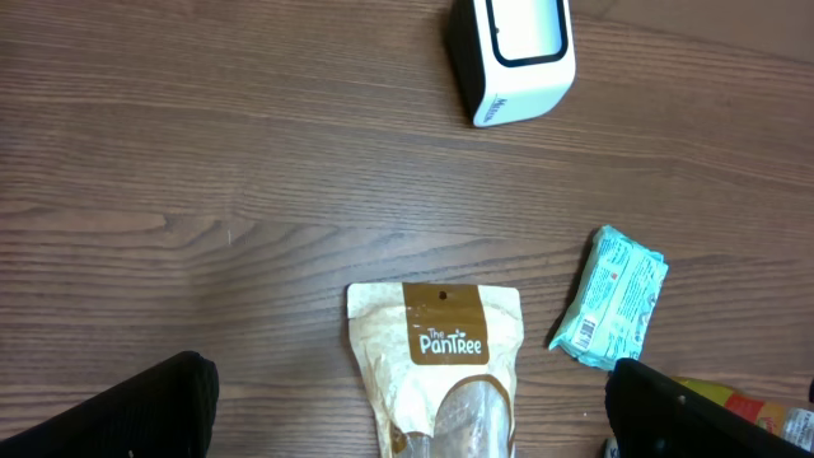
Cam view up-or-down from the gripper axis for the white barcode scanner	up
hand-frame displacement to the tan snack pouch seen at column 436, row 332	22 mm to the right; 137 mm down; 178 mm forward
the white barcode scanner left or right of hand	right
